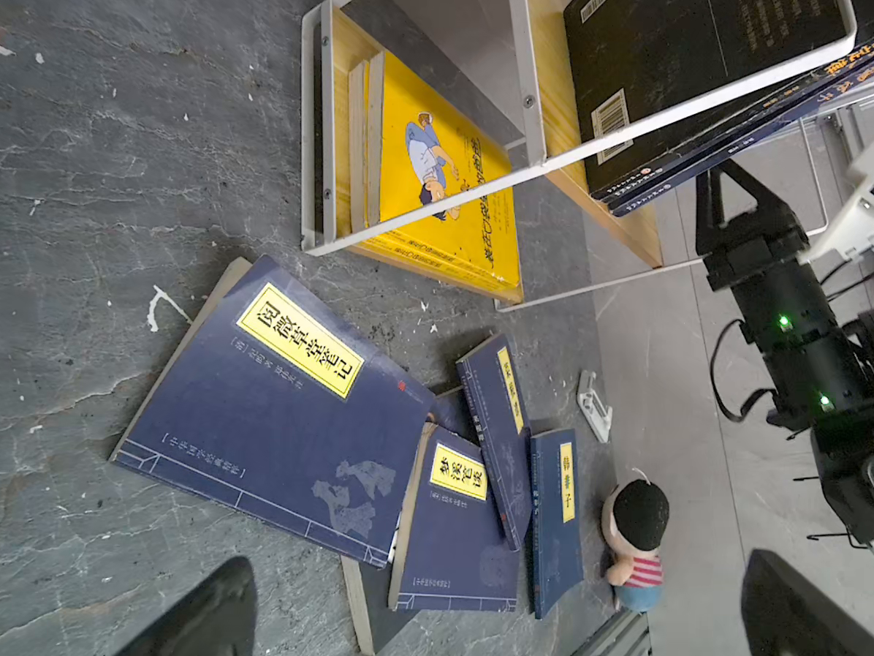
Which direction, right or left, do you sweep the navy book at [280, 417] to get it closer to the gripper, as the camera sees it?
right
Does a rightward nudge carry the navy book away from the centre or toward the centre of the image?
toward the centre
